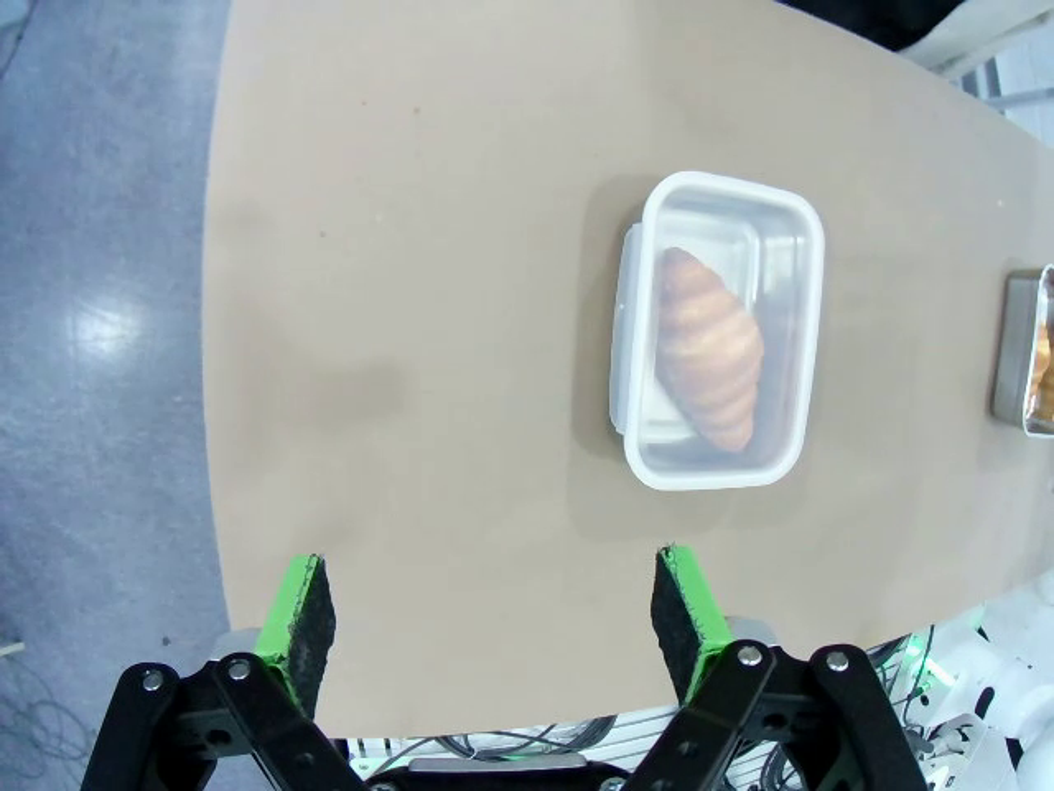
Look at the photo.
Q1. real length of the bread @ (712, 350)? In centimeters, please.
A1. 12.3 centimeters

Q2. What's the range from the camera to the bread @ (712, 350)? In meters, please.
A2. 0.415 meters

